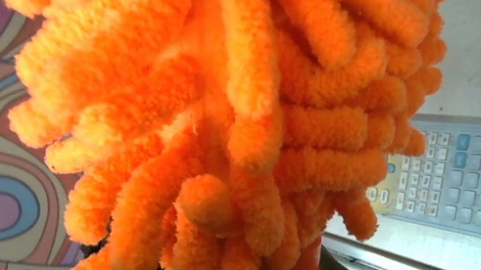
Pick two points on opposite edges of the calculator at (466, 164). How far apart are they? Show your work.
Actual size ~ 7.9 cm
Endpoints: (452, 230), (475, 124)
Apparent size = sqrt((475 - 452)**2 + (230 - 124)**2) = 108 px
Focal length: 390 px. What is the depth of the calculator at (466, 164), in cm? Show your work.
Distance = focal length * actual size / apparent size = 390 * 7.9 / 108 = 28.5 cm
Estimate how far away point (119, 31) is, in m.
0.059
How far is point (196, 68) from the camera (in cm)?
6.4
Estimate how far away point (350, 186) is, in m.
0.078
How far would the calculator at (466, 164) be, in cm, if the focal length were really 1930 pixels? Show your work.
Distance = focal length * actual size / apparent size = 1930 * 7.9 / 108 = 141.2 cm
